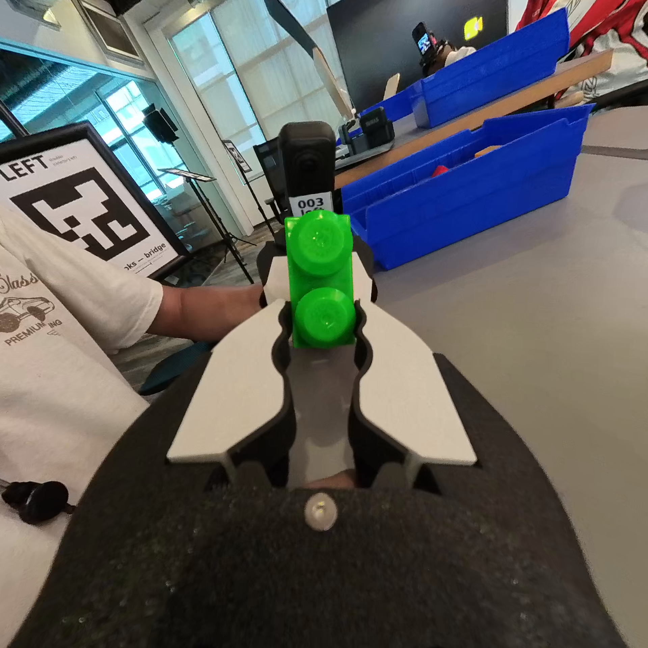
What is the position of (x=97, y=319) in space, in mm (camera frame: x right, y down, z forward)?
(-305, -6, 367)

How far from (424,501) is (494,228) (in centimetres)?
43.9

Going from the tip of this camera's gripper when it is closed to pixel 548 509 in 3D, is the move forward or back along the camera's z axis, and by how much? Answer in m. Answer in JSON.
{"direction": "back", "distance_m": 0.090}

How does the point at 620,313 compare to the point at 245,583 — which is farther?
the point at 620,313

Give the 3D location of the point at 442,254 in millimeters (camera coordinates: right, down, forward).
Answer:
(168, -98, 387)

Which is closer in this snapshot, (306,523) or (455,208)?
(306,523)

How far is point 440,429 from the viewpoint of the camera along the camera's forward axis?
6.8 centimetres

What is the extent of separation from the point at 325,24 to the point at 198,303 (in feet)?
16.125

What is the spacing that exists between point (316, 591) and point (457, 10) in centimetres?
442.1

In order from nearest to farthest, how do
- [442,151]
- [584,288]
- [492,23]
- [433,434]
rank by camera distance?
[433,434] < [584,288] < [442,151] < [492,23]

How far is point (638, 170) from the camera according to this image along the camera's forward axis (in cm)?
36.0

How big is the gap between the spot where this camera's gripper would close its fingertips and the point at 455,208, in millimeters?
318

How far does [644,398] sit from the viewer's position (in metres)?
0.165

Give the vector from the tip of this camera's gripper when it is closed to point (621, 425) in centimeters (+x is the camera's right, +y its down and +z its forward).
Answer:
(17.5, 6.9, 1.6)

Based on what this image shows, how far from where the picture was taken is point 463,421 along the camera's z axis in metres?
0.070

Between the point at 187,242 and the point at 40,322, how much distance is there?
15.394 feet

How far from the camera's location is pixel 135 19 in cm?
330.3

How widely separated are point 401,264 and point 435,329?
161mm

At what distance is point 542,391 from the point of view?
19.2 centimetres

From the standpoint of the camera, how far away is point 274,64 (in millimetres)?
3825

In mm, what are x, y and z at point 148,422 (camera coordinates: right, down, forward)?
(-45, 25, 69)

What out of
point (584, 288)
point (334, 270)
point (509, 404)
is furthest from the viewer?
point (584, 288)

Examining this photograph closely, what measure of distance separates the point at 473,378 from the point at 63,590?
0.786 feet

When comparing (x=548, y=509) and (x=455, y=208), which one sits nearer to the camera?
(x=548, y=509)

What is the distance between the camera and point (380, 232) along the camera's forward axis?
372mm

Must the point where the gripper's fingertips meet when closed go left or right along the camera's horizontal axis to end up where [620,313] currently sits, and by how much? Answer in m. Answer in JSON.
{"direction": "right", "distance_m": 0.234}

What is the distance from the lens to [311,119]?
163.92 inches
